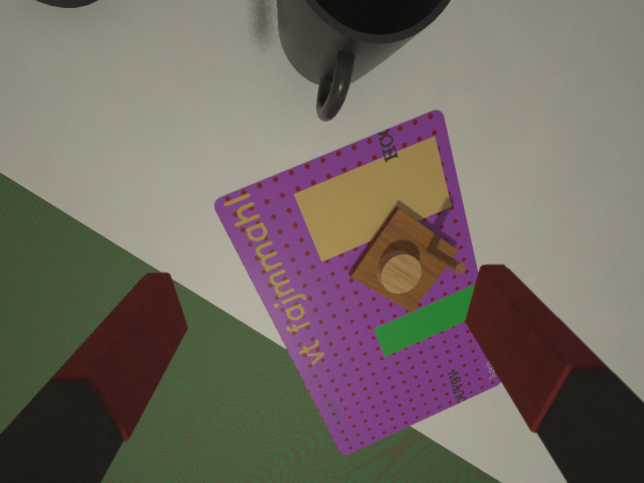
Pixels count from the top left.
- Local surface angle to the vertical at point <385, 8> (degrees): 2°
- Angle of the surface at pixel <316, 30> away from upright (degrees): 0°
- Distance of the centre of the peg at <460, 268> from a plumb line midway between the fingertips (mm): 143 millimeters
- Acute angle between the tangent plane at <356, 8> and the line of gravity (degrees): 90°
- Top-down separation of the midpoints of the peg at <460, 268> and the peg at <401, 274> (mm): 40 millimeters
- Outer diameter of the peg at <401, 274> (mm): 41 millimeters
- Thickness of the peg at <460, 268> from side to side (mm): 10 millimeters
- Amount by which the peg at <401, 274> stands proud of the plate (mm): 13 millimeters
